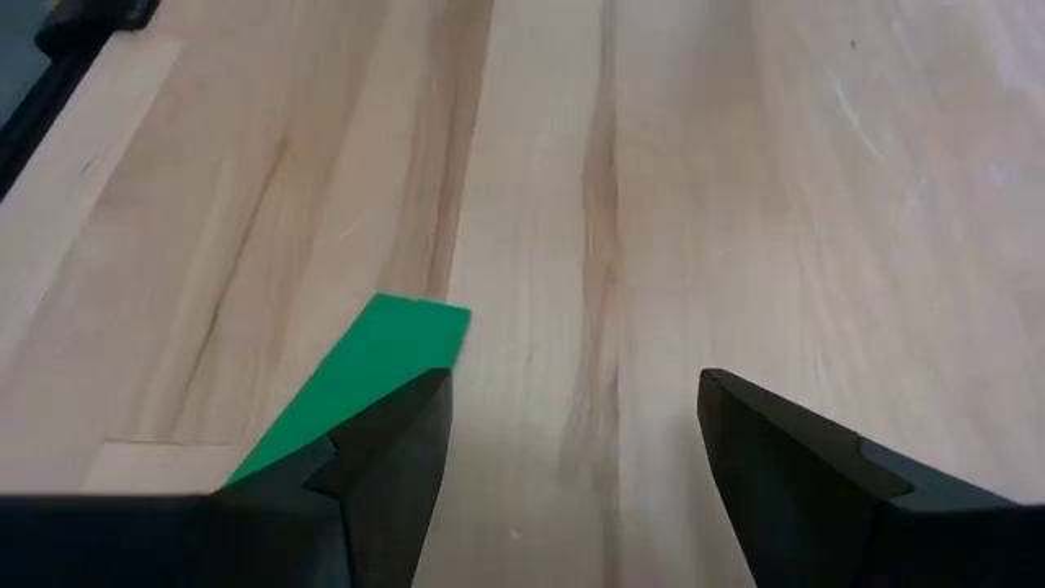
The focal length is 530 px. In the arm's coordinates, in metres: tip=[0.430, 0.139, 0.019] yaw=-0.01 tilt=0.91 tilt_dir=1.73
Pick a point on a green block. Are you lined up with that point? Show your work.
Green block: at (404, 337)
Spot straight below the gripper: (587, 415)
Error right in the image ≈ -0.045 m
Error up in the image ≈ 0.022 m
Image right, in the arm's axes = (cos(yaw), sin(yaw)) = (cos(-0.01), sin(-0.01)) = (1.000, -0.010)
Image up, in the arm's axes = (-sin(yaw), cos(yaw)) = (0.010, 1.000)
Move = error right · image right + error up · image up = -0.045 · (1.000, -0.010) + 0.022 · (0.010, 1.000) = (-0.045, 0.022) m
Target = tip + move = (0.430, 0.139) + (-0.045, 0.022) = (0.385, 0.161) m
Length of the move = √((-0.045)² + 0.022²) = 0.050 m
Lined up (within 0.02 m)? 0.050 ≥ 0.02, so no
